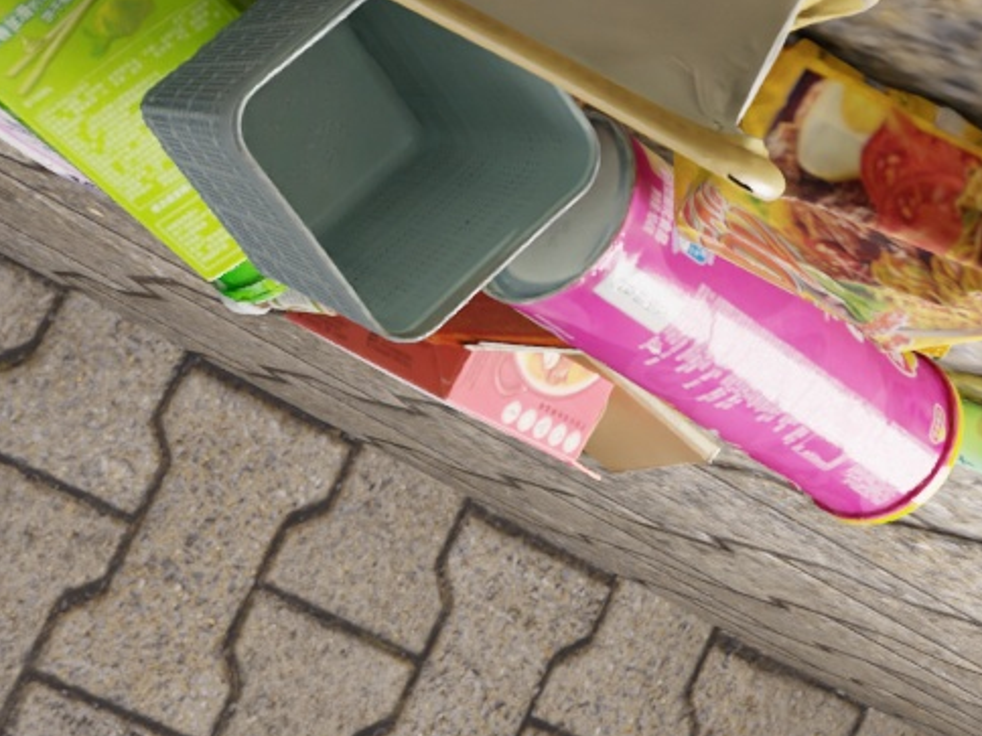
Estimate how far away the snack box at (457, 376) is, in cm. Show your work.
Edge pixels: (287, 312), (583, 454)
Physical size across the line of sight: about 15.1 cm
Size in pixels = sqrt((583 - 287)^2 + (454 - 312)^2) = 328 px
Focal length: about 1860 px
Distance = focal length * physical size / size in pixels = 1860 * 15.1 / 328 = 85.6 cm
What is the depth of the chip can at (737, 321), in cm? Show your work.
Edge pixels: (558, 218), (948, 469)
Physical size across the line of sight: about 16.2 cm
Size in pixels = sqrt((948 - 558)^2 + (469 - 218)^2) = 464 px
Distance = focal length * physical size / size in pixels = 1860 * 16.2 / 464 = 64.9 cm
